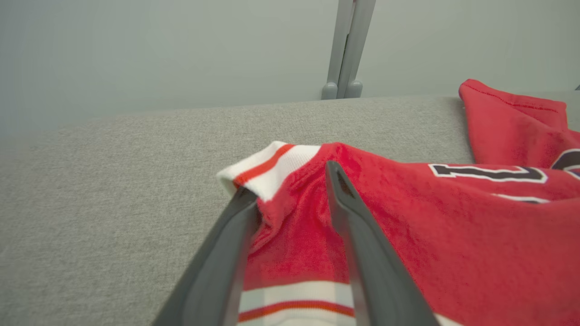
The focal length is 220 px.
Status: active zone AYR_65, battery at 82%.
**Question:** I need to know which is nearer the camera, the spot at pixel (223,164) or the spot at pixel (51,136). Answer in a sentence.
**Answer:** The nearer one is the spot at pixel (223,164).

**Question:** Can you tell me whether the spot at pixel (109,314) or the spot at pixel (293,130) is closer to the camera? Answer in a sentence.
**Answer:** The spot at pixel (109,314) is nearer the lens.

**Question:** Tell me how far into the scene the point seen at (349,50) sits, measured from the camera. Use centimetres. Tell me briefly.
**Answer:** 50.4 centimetres or so.

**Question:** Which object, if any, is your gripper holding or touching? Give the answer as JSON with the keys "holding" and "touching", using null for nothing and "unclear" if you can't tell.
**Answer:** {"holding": null, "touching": "unclear"}

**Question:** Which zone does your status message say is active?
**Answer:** Zone AYR_65

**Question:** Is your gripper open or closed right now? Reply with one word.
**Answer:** Open

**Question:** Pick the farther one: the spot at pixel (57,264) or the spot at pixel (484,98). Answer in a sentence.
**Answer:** The more distant is the spot at pixel (484,98).

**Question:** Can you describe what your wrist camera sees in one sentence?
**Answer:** A red garment with white stripes and some black trim lies crumpled on a grey textured surface, with two blurry gripper fingers in the foreground and a pale wall behind.

